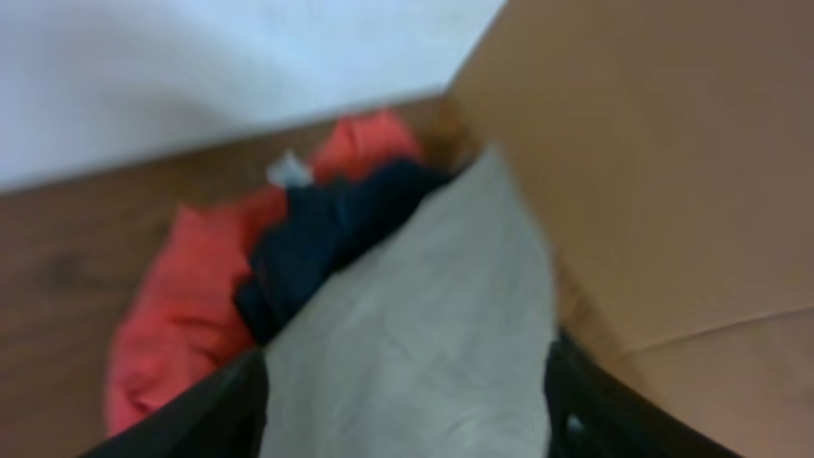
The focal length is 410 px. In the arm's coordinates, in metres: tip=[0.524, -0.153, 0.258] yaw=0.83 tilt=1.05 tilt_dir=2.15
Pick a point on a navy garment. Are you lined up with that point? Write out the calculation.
Navy garment: at (346, 215)
Going straight down, the gripper lands at: (262, 452)
Offset right in the image ≈ 0.027 m
Offset up in the image ≈ 0.171 m
Image right, in the arm's axes = (cos(yaw), sin(yaw)) = (cos(0.83), sin(0.83)) = (0.675, 0.738)
Image up, in the arm's axes = (-sin(yaw), cos(yaw)) = (-0.738, 0.675)
Move = offset right · image right + offset up · image up = 0.027 · (0.675, 0.738) + 0.171 · (-0.738, 0.675) = (-0.108, 0.135) m
New position = tip + move = (0.524, -0.153) + (-0.108, 0.135) = (0.416, -0.018) m
Distance to move = √((-0.108)² + 0.135²) = 0.173 m
Lined up (within 0.02 m)? 0.173 ≥ 0.02, so no
